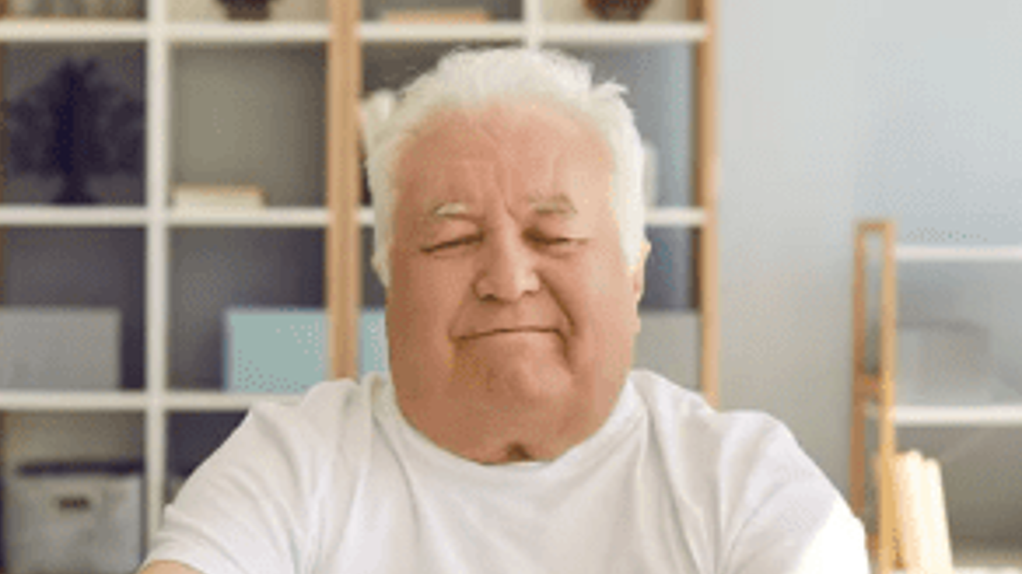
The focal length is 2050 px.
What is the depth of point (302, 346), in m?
4.625
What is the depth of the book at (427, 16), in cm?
459.4
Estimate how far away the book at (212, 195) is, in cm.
465.6
